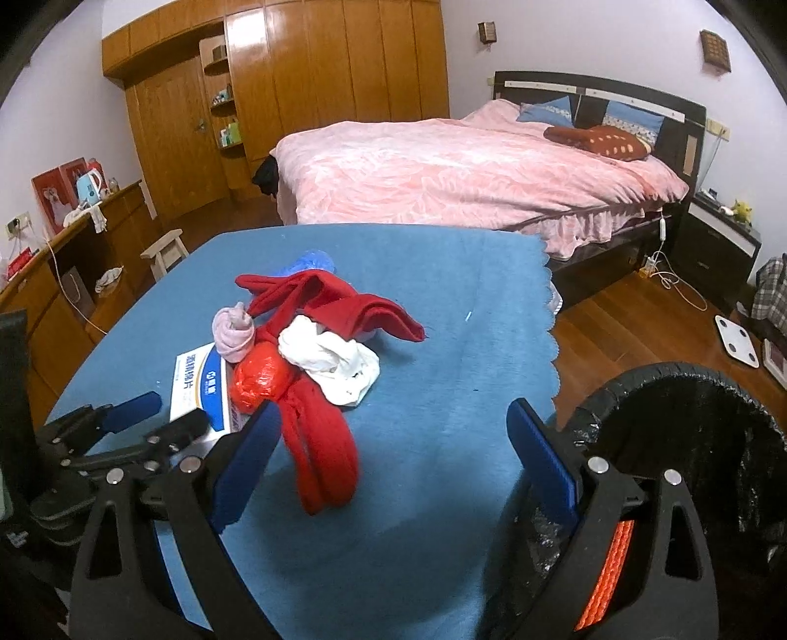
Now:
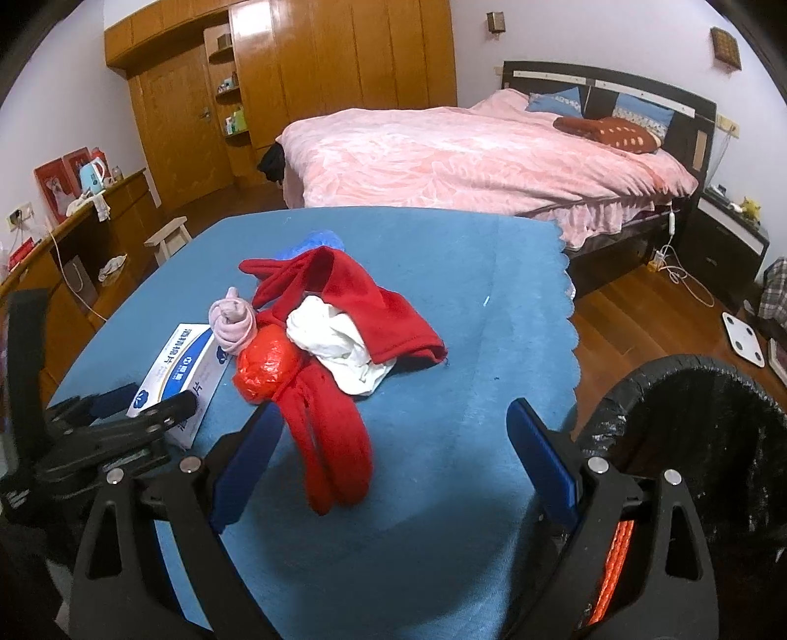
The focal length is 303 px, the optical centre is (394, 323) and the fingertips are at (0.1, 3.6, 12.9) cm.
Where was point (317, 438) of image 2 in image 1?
[308, 446]
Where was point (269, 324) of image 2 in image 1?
[263, 341]
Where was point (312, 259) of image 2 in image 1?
[303, 280]
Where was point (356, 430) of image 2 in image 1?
[343, 438]
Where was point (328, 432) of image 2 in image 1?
[318, 440]
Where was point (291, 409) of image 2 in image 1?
[284, 419]
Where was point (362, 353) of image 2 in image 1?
[347, 367]
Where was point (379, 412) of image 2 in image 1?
[366, 422]
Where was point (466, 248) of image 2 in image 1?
[452, 266]
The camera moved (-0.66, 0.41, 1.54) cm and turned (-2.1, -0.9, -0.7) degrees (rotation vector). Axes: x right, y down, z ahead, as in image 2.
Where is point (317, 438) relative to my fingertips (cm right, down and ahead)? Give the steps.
In image 1: (308, 446)
Lens distortion: small
Corrected for the turn = (308, 446) rotated by (2.1, 0.9, 0.7) degrees = (313, 432)
Shift in y = 432 − 438 = -6 px, too small to triangulate
Depth ≈ 15.3 cm
Right of the camera ≈ -4.2 cm
Down from the camera ≈ 6.3 cm
From the fingertips = (right, down, depth) − fingertips = (-4.2, 6.3, 15.3) − (0.1, 3.6, 12.9) = (-4.3, 2.7, 2.4) cm
Is that point where the fingertips would close? no
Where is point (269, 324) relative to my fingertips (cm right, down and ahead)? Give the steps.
In image 1: (263, 341)
Lens distortion: small
Corrected for the turn = (263, 341) rotated by (2.1, 0.9, 0.7) degrees = (269, 328)
Shift in y = 328 − 324 = 4 px, too small to triangulate
Depth ≈ 20.7 cm
Right of the camera ≈ -9.1 cm
Down from the camera ≈ 0.0 cm
From the fingertips = (right, down, depth) − fingertips = (-9.1, 0.0, 20.7) − (0.1, 3.6, 12.9) = (-9.2, -3.6, 7.8) cm
Is that point where the fingertips would close? no
